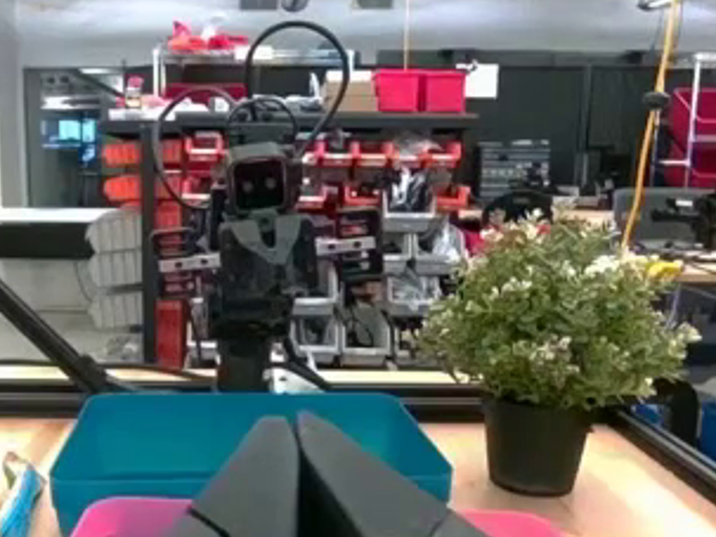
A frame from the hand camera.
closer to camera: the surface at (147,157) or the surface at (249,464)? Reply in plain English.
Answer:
Of the two, the surface at (147,157) and the surface at (249,464), the one nearest the camera is the surface at (249,464).
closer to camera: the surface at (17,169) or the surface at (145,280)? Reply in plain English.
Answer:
Of the two, the surface at (17,169) and the surface at (145,280), the one nearest the camera is the surface at (145,280).
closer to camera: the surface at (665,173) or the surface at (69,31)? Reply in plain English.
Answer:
Of the two, the surface at (665,173) and the surface at (69,31), the one nearest the camera is the surface at (665,173).
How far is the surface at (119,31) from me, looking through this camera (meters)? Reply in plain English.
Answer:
The camera sees the surface at (119,31) at a depth of 4.78 m.
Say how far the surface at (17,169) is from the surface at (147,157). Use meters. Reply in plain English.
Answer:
The surface at (147,157) lies at a distance from the surface at (17,169) of about 2.47 m.
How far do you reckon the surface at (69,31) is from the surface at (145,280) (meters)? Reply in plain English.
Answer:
The vector from the surface at (69,31) to the surface at (145,280) has a length of 2.84 m.
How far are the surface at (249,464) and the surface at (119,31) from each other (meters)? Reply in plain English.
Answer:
Going straight from the surface at (249,464) to the surface at (119,31) covers 5.17 m.
